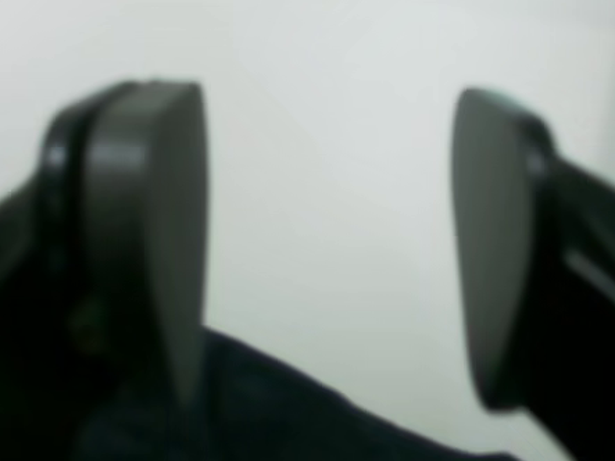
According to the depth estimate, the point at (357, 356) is 10.0 inches from the camera.
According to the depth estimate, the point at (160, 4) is 9.9 inches from the camera.
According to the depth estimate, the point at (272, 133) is 10.1 inches from the camera.
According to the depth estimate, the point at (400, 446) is 9.5 inches from the camera.
